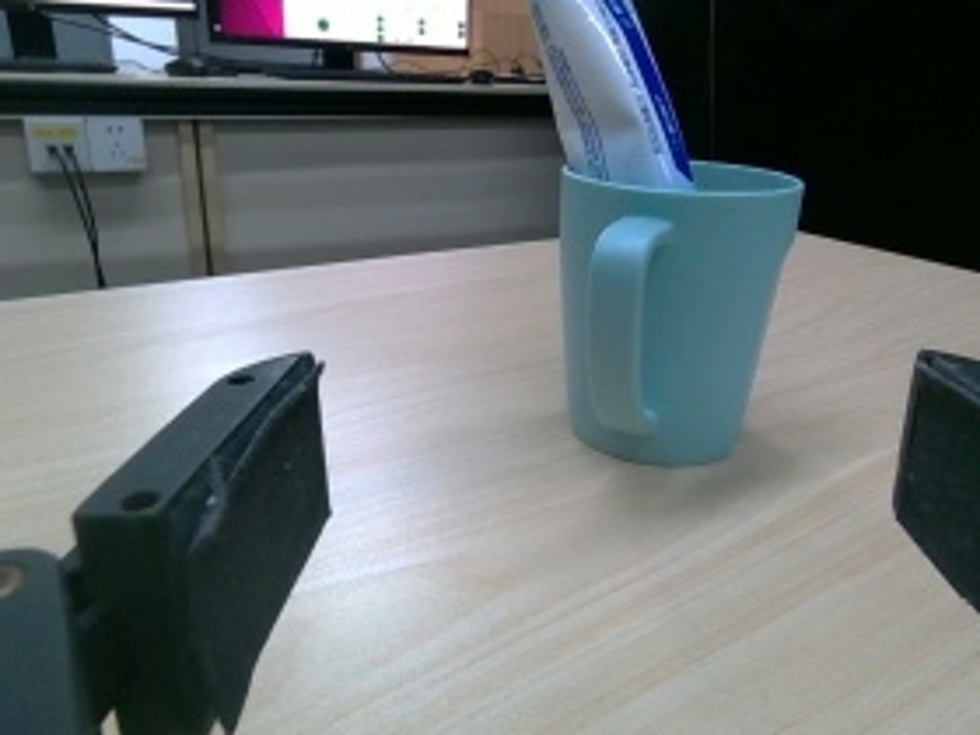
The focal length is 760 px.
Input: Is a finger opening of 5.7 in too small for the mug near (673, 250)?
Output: Nope.
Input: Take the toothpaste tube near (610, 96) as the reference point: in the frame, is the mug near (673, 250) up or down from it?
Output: Down.
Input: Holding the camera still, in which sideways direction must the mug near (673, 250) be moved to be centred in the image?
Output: Left.
